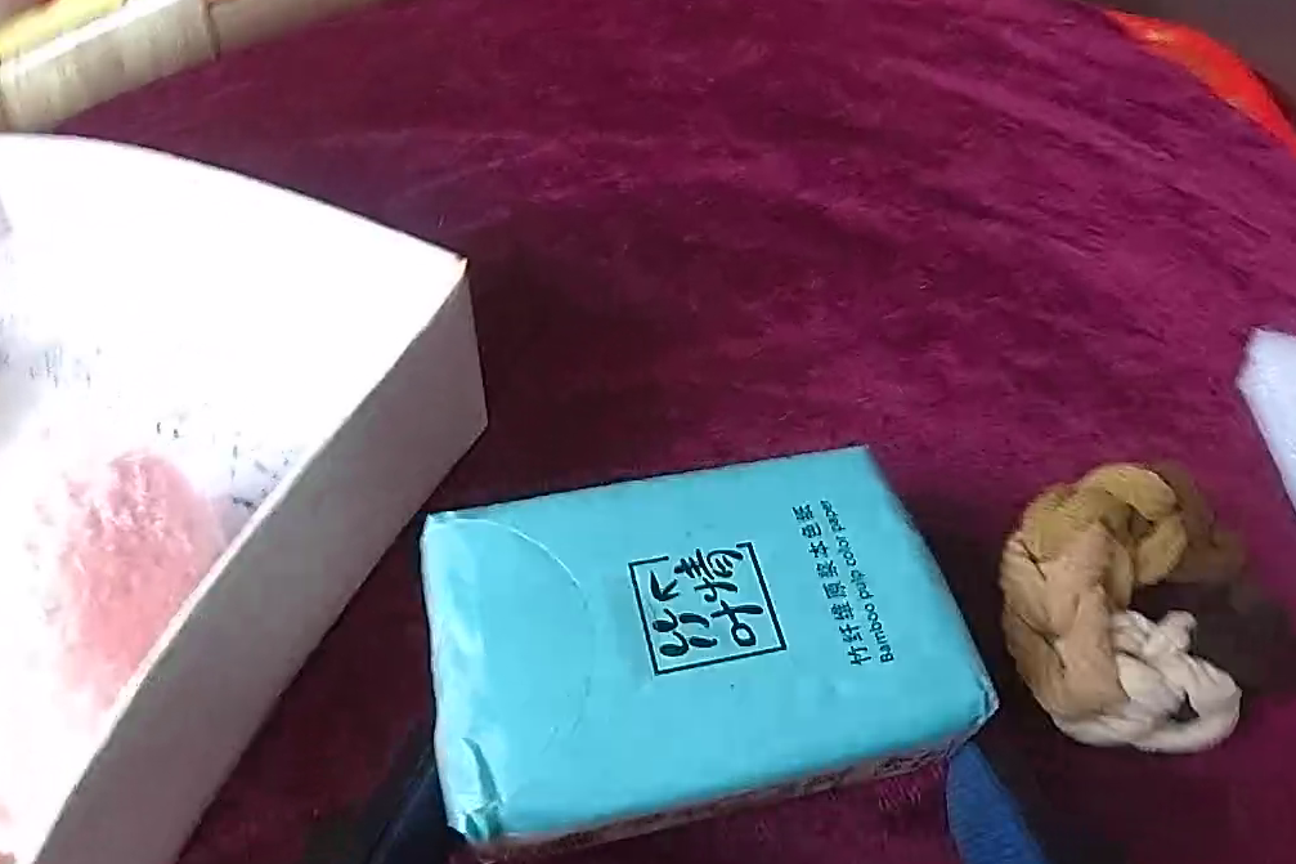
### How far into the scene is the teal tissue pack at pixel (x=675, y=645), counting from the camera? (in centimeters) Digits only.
10.2

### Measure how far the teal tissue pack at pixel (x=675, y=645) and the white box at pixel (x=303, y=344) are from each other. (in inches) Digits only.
4.4

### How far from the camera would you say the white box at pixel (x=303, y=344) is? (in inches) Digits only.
6.0

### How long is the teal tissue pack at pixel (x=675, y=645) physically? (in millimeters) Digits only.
71

